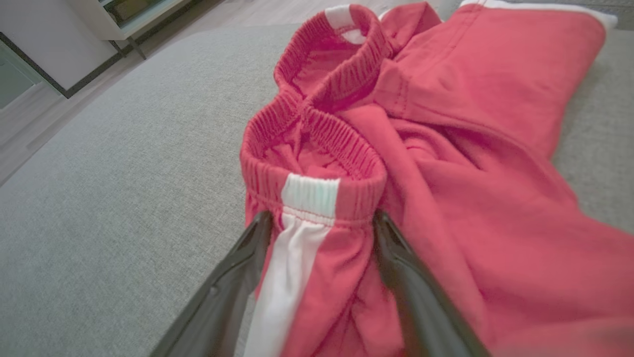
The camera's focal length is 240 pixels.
Question: What's the z-distance of pixel [152, 211] from the camera in cm? Format: JSON
Answer: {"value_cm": 16.5}

Question: pixel [70, 36] or pixel [309, 130] nearer to camera
Format: JSON
Answer: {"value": "pixel [309, 130]"}

Question: does pixel [330, 137] exceed 20cm in distance from the camera
Format: JSON
Answer: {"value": false}

Question: Determine whether pixel [170, 262] or pixel [53, 286] is closer to the camera. Format: JSON
Answer: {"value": "pixel [170, 262]"}

Question: How far is it from pixel [330, 137] over to pixel [170, 262] in cm? Format: JSON
Answer: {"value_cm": 11.4}

